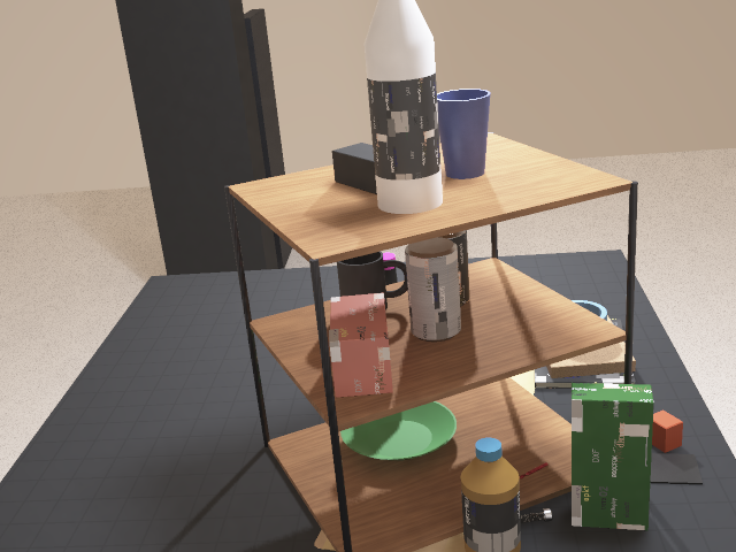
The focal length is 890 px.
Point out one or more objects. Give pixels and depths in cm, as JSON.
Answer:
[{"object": "cup", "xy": [464, 131], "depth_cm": 107.9}, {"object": "box", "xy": [611, 454], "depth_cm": 105.0}, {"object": "bottle", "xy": [490, 501], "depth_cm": 101.5}, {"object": "can", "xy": [434, 289], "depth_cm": 110.7}]

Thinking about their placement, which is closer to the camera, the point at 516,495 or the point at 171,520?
the point at 516,495

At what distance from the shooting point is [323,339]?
3.048 feet

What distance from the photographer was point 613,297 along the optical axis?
1698 millimetres

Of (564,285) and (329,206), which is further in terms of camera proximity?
(564,285)

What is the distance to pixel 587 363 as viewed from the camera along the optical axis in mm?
1405

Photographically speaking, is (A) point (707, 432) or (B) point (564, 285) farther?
(B) point (564, 285)

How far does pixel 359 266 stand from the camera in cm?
119.4

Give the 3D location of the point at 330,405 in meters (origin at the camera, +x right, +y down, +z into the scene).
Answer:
(-0.040, 0.140, 0.960)

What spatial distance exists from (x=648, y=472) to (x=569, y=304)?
257mm

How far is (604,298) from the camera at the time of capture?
5.566 ft

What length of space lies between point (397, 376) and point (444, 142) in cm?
29.5

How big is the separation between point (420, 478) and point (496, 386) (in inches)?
10.41

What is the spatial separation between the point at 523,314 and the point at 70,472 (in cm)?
69.9

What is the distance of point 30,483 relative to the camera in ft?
4.231

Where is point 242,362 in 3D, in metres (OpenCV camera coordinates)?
(-0.224, 0.155, 1.581)

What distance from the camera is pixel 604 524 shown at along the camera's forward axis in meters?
1.091

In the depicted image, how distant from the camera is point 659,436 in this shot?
1.225m
